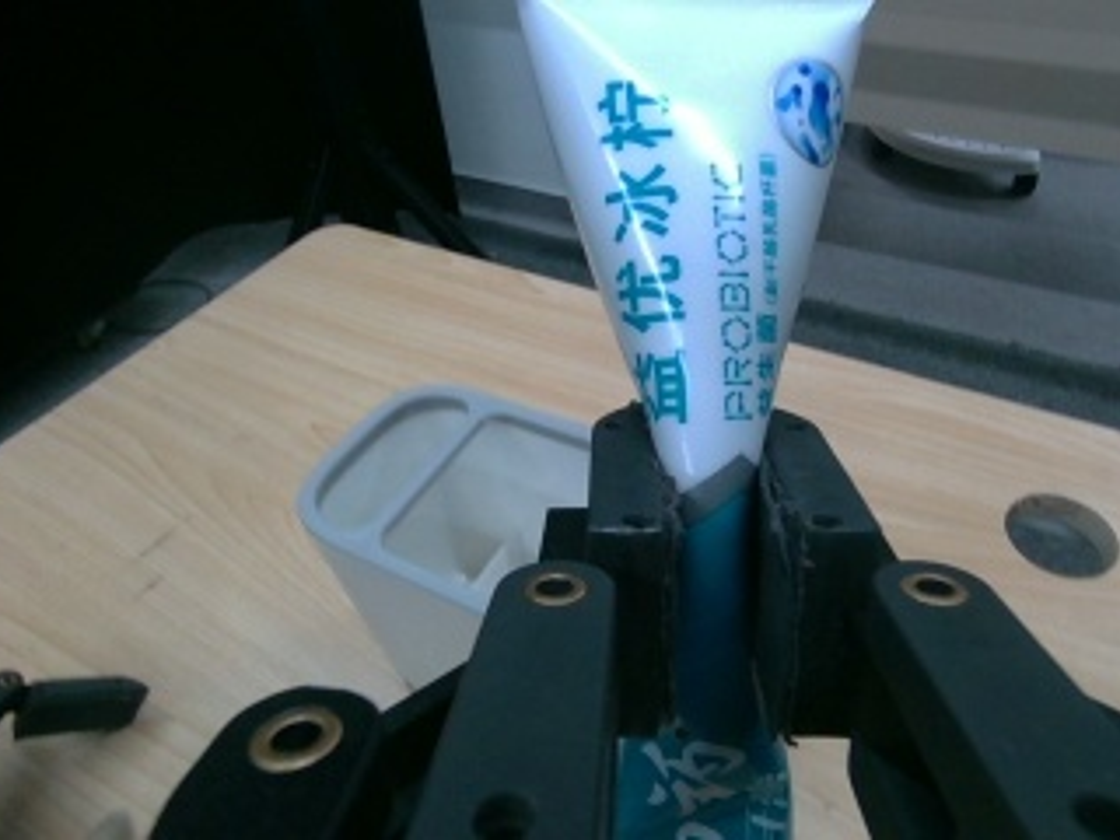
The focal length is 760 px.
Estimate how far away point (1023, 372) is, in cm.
128.1
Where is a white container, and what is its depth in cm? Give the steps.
Pixel: (428, 495)
Edge pixels: (357, 606), (513, 403)
Apparent size = sqrt((513 - 357)^2 + (606 - 403)^2) = 256 px
Real size ≈ 8.8 cm
Depth = focal length * real size / apparent size = 760 * 8.8 / 256 = 26.1 cm
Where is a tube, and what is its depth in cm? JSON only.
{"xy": [691, 85], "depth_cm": 7.7}
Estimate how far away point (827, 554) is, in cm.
7.6
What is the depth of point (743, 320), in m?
0.084
